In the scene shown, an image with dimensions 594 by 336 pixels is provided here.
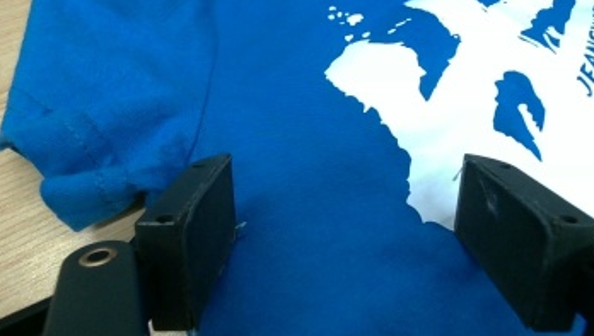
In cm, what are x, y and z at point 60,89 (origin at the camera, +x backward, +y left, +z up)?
(-11.7, 7.4, 2.5)

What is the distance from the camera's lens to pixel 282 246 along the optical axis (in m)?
0.102

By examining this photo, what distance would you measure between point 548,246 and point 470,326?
0.038 m

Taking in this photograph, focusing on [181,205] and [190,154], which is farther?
[190,154]

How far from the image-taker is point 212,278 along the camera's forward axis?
0.077 m

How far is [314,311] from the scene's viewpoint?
93 millimetres

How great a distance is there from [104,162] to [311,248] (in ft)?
0.202

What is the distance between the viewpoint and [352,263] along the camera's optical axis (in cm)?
9.9

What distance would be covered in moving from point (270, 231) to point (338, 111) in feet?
0.148

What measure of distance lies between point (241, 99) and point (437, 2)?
0.288ft

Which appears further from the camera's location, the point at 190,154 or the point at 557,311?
the point at 190,154

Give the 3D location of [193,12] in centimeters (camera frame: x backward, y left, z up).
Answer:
(-14.2, 3.9, 6.0)

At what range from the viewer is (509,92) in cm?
12.0

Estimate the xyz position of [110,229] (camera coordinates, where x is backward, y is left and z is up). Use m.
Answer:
(-0.108, 0.053, -0.018)

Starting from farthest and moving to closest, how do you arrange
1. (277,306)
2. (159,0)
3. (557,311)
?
(159,0), (277,306), (557,311)

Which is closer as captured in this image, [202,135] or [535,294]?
[535,294]

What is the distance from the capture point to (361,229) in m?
0.103

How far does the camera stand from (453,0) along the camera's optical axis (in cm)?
14.3

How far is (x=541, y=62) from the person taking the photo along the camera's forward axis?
0.126 metres

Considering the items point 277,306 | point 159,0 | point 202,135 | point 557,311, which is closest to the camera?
point 557,311

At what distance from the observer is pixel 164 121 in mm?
115

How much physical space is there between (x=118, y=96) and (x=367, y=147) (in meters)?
0.079

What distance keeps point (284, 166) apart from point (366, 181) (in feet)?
0.082
